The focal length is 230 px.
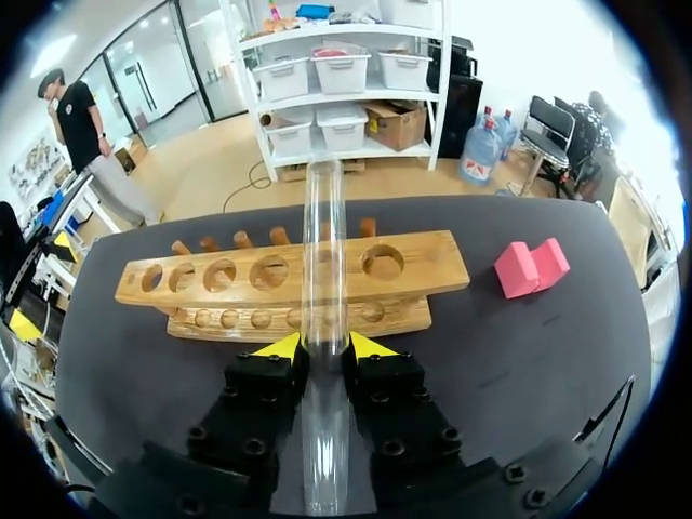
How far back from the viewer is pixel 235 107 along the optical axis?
102.60 inches

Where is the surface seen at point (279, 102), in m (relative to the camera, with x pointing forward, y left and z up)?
(1.052, 0.290, 0.830)

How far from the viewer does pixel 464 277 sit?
10.3 cm

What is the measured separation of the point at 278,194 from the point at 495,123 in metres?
1.781

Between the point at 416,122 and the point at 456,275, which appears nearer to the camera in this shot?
the point at 456,275

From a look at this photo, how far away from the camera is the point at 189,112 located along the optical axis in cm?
310.2

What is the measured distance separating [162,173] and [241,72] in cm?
183.6

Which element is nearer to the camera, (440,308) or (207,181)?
(440,308)

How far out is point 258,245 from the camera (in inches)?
9.40

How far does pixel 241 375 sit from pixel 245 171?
189.7 cm

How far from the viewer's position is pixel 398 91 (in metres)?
1.025

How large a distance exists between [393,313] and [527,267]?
5.25 inches

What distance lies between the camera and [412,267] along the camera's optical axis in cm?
10.9

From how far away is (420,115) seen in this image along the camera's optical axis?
3.962 feet

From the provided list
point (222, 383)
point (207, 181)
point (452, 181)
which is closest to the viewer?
point (222, 383)

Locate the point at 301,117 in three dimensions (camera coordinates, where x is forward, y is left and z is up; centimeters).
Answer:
(131.0, 20.1, 88.2)

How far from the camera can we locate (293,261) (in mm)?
119
